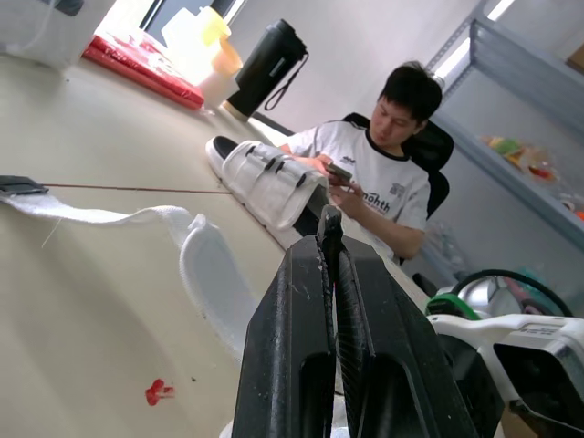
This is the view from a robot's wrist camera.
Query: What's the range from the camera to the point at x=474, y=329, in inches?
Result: The depth is 8.1 in.
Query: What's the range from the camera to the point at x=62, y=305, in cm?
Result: It's roughly 15.7 cm from the lens.
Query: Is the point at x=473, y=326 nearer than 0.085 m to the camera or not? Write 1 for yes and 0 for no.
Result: 0
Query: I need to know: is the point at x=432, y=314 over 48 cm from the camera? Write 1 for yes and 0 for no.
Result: 0
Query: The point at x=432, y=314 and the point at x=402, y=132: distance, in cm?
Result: Looks like 96.4 cm.
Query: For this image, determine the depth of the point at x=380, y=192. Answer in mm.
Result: 1132 mm.
